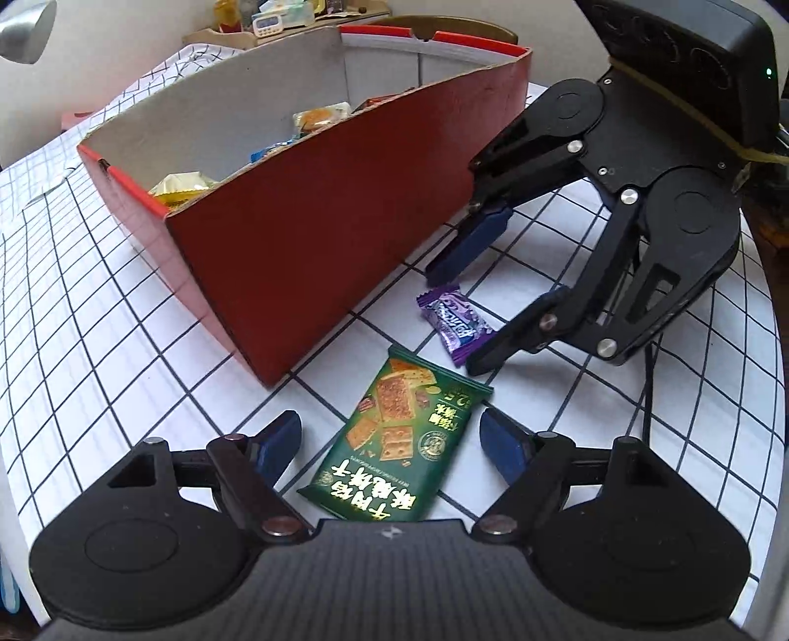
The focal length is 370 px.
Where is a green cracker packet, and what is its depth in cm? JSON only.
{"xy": [399, 438], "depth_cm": 14.7}
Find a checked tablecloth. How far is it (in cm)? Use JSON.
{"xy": [99, 345], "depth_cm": 19.6}
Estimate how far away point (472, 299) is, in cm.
20.4
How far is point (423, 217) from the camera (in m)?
0.21
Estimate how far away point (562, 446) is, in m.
0.09
